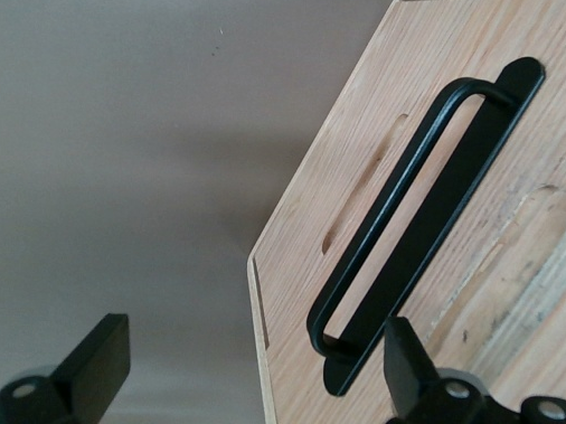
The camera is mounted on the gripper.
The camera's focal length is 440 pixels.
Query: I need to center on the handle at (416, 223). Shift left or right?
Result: right
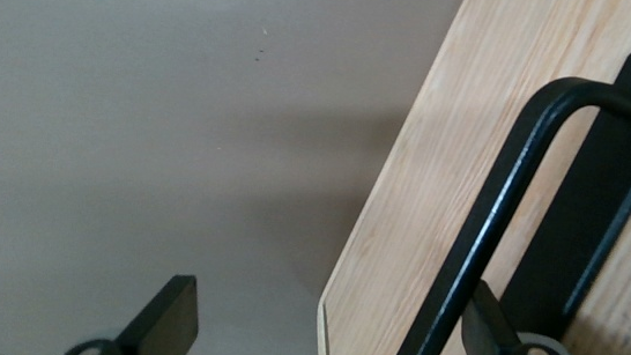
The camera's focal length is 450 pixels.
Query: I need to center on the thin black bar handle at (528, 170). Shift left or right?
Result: right
